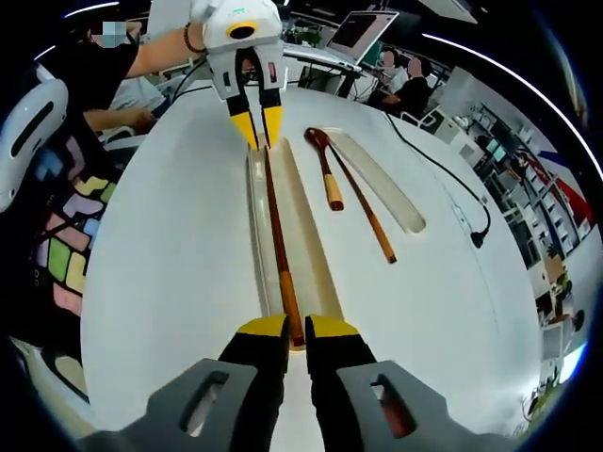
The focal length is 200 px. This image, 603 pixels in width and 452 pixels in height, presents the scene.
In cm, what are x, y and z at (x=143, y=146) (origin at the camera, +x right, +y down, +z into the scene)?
(-22.2, -11.3, 20.3)

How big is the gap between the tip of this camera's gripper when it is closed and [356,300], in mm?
57

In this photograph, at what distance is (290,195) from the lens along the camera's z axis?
215mm

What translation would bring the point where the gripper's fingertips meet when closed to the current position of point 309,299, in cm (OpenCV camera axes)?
(-0.3, 0.5, 2.6)

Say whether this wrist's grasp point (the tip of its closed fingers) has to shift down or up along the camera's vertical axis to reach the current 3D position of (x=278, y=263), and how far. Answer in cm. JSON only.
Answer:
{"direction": "up", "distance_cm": 2.4}

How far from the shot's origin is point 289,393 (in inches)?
4.22

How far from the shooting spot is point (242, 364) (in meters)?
0.057

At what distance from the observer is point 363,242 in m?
0.206

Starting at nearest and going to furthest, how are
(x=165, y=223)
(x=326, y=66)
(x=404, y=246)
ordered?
(x=165, y=223) < (x=404, y=246) < (x=326, y=66)

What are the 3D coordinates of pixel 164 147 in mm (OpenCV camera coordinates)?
(-184, -107, 212)

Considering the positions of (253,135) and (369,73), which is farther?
(369,73)

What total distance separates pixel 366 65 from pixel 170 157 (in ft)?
5.843

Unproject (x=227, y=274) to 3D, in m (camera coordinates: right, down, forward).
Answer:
(-0.058, 0.040, 0.150)

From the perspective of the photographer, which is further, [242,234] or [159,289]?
[242,234]

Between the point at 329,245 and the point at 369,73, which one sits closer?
the point at 329,245

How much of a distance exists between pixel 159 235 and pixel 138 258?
30mm

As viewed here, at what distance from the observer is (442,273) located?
21.5 centimetres

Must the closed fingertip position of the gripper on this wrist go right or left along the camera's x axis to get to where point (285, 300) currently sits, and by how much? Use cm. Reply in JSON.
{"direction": "left", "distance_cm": 2.1}

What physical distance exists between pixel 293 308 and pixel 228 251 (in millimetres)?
72

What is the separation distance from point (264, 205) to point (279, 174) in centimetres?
5.2

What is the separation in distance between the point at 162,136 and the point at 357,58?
1.721 feet

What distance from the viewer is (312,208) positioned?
8.43 inches

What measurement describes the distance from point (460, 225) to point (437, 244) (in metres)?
0.133

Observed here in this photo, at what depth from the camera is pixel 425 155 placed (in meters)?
0.397

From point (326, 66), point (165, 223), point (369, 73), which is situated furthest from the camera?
point (369, 73)

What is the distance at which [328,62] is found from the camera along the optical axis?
402 mm

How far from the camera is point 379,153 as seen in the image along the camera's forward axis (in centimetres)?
34.8
